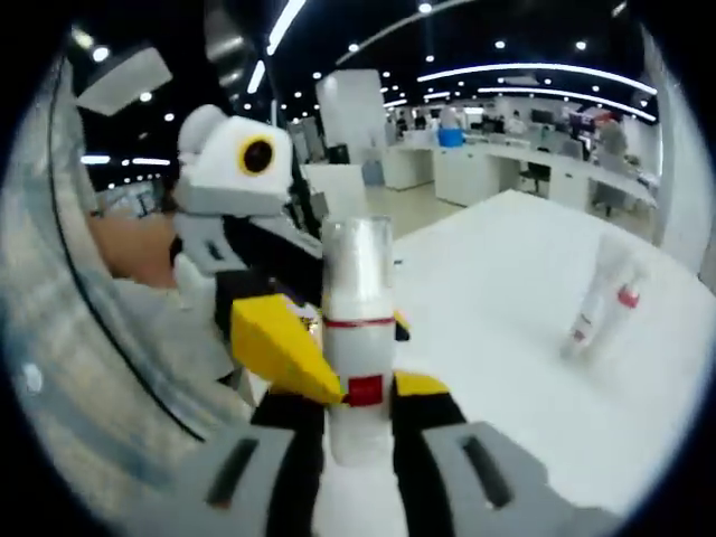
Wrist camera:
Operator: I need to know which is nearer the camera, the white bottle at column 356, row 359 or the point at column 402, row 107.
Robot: The white bottle at column 356, row 359
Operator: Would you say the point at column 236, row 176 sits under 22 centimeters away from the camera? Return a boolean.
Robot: True
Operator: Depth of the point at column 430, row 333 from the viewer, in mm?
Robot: 350 millimeters
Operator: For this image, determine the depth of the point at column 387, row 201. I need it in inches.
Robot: 127.0 inches
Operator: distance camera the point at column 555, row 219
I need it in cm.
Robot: 57.8 centimeters
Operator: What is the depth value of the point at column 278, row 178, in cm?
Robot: 13.8 centimeters
